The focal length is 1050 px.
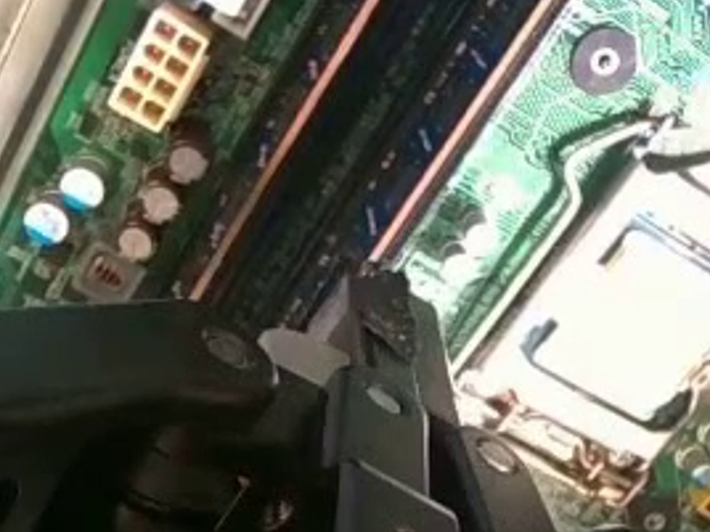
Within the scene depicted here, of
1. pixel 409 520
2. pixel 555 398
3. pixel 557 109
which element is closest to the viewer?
pixel 409 520

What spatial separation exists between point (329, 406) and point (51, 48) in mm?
110

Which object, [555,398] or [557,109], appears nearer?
[557,109]

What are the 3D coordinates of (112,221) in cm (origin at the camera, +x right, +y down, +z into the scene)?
(-4.6, -0.8, 19.9)

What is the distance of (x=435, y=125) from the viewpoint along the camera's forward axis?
17.1 cm

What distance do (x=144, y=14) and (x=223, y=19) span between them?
17mm

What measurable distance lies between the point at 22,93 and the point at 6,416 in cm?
13.0

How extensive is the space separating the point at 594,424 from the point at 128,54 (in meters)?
0.12

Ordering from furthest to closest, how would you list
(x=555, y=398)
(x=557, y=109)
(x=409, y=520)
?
(x=555, y=398) → (x=557, y=109) → (x=409, y=520)

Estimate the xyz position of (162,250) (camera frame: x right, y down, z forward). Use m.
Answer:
(-0.036, -0.003, 0.195)

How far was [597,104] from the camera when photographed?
0.20 meters

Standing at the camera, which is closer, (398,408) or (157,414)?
(157,414)

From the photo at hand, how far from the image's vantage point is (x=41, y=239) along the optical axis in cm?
19.3

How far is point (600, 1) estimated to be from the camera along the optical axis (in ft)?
0.62

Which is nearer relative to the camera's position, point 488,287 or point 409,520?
point 409,520

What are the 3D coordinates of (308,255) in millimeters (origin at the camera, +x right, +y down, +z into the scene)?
(-9, -2, 197)

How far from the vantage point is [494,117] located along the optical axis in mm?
196

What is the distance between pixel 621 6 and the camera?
19.0 cm

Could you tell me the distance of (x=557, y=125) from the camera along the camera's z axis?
198 mm

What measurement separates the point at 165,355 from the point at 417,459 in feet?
0.10

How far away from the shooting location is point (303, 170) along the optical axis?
193mm

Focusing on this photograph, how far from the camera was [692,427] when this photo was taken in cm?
22.2

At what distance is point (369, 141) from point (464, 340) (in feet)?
0.16
